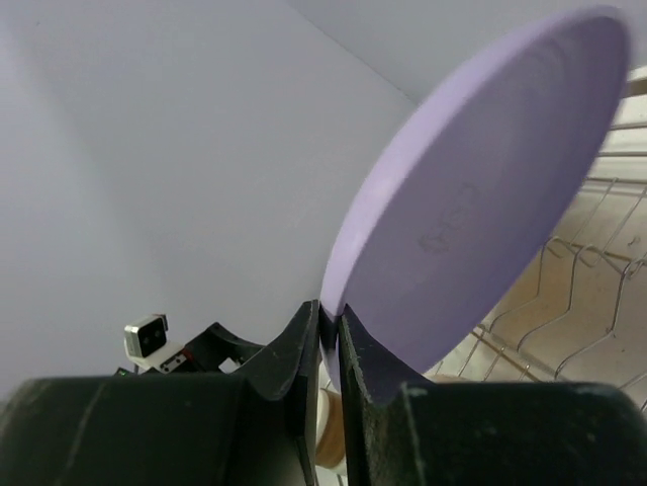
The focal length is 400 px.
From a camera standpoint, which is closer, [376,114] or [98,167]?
[98,167]

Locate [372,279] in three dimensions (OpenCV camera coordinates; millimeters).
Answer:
(16, 12, 156)

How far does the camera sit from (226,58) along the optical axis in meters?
0.749

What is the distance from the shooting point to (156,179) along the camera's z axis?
2.487ft

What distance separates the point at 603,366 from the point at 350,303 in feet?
0.777

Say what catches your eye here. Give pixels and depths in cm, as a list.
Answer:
- lilac plate (475, 204): 17.0 cm

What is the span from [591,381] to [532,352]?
58mm

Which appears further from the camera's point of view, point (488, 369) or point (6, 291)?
point (6, 291)

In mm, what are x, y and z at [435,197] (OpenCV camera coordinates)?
(39, -19, 151)

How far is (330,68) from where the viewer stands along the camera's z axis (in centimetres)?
80.0

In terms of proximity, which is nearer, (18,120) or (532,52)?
(532,52)

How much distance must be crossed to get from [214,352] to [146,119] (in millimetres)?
469

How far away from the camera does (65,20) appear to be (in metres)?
0.673

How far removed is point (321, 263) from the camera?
0.873 metres

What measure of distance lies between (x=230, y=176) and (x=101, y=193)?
0.788ft

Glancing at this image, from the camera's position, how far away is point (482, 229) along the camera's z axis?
0.614ft

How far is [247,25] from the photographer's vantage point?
74.7 cm

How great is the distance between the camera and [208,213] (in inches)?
31.28
